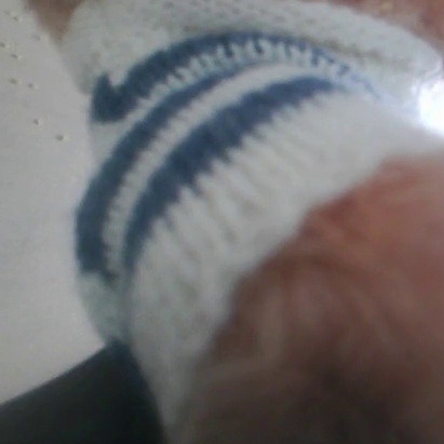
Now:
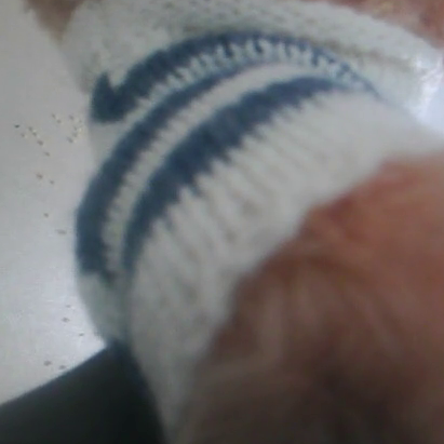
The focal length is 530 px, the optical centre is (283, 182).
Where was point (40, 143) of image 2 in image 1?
[2, 45]
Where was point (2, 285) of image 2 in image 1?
[12, 200]
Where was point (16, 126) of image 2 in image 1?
out of view
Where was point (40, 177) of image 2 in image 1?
[15, 83]
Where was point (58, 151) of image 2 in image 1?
[27, 52]
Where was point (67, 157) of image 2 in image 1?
[40, 57]
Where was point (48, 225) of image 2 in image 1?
[42, 132]
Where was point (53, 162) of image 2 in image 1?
[25, 65]
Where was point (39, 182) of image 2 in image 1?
[16, 88]
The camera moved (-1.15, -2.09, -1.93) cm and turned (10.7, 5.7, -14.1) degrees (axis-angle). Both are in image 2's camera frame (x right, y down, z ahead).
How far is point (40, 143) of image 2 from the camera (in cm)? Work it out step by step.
Same point in image 1: (2, 45)
Lens distortion: small
With the camera's turn undone = (2, 45) rotated by (-10.7, -5.7, 14.1) degrees = (-24, 70)
Shift in y = 70 - 143 = -73 px
Pixels from centre = 70 - 182 = -112 px
Depth = (focal length · move down - pixels from centre · move ahead) / shift = (530 · (-2.09) - (-112) · (-1.93)) / (-73) = (-1107.7 - 216.16) / (-73) = -1323.86 / (-73) = 18.1 cm
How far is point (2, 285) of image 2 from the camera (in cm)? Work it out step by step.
Same point in image 1: (12, 200)
Lens distortion: small
With the camera's turn undone = (12, 200) rotated by (-10.7, -5.7, 14.1) degrees = (-70, 225)
Shift in x = -70 - 2 = -72 px
Pixels from centre = -70 - 283 = -353 px
Depth = (focal length · move right - pixels from centre · move ahead) / shift = (530 · (-1.15) - (-353) · (-1.93)) / (-72) = (-609.5 - 681.29) / (-72) = -1290.79 / (-72) = 17.9 cm
